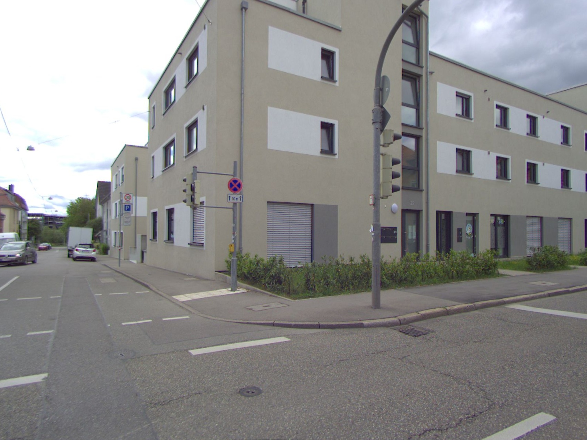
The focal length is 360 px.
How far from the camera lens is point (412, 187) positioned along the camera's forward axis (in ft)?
57.1

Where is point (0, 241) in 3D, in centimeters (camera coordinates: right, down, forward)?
(-2613, 181, 3087)

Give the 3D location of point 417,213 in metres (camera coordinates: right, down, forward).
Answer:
(5.93, -0.28, 17.73)

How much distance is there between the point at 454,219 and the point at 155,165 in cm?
1621

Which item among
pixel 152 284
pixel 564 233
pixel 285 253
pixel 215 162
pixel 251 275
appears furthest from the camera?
pixel 564 233

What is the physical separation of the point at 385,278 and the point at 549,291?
13.8ft

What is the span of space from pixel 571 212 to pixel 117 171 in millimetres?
37629

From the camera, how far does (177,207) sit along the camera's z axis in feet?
51.4

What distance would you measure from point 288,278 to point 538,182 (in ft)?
72.6

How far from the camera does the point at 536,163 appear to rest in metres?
23.8

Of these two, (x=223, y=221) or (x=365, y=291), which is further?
(x=223, y=221)

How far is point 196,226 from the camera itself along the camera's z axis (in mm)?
13892

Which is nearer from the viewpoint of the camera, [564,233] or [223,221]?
[223,221]

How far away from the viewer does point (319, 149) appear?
14648mm

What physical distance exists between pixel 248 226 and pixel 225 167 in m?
2.12

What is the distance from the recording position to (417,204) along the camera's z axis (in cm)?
1749

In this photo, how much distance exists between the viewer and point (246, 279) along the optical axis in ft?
33.1

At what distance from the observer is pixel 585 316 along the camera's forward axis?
22.5 feet

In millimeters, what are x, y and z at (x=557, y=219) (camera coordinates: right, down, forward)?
(17848, -8, 25539)

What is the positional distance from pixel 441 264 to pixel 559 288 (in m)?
2.92

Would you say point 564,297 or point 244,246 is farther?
point 244,246

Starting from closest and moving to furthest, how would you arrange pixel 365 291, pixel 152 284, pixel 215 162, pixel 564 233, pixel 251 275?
pixel 365 291 → pixel 251 275 → pixel 152 284 → pixel 215 162 → pixel 564 233

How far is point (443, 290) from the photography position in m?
8.78
